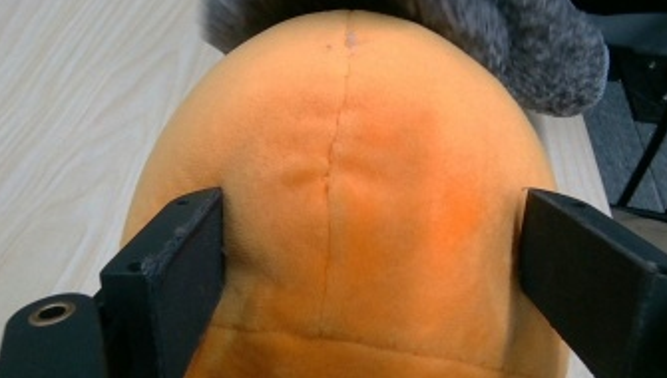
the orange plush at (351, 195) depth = 0.088 m
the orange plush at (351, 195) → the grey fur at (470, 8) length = 0.089 m
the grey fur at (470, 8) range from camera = 0.139 m
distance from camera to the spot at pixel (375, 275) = 0.086 m
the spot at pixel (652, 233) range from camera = 0.313 m
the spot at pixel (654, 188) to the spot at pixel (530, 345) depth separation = 0.921 m
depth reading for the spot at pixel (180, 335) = 0.071 m
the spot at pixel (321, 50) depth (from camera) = 0.099 m
